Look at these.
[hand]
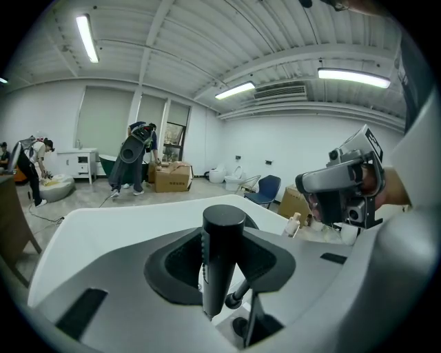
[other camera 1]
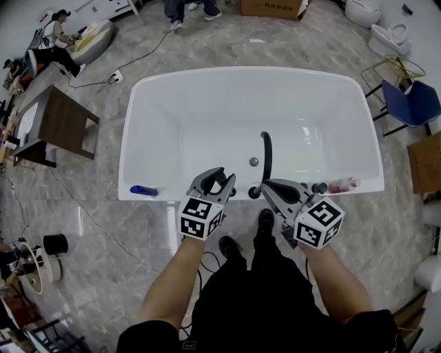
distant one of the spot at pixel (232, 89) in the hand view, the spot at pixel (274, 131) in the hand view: the spot at pixel (274, 131) in the hand view
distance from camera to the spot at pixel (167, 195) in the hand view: 1.99 metres
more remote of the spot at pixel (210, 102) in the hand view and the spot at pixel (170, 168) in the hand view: the spot at pixel (210, 102) in the hand view
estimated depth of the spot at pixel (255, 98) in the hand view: 2.14 metres
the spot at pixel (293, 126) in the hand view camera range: 2.13 metres
